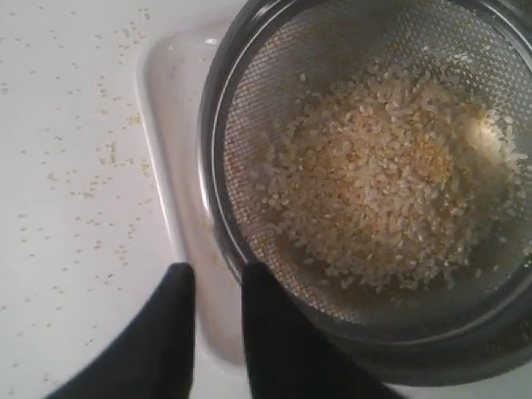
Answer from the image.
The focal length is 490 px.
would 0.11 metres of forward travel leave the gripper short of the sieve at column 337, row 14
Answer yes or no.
Yes.
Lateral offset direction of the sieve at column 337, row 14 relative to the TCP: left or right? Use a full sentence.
The lateral correction needed for the sieve at column 337, row 14 is to the right.
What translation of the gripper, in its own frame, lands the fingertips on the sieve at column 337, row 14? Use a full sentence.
In the end effector's own frame, reaching the sieve at column 337, row 14 takes a move of 0.068 metres right, 0.055 metres up and 0.183 metres forward.
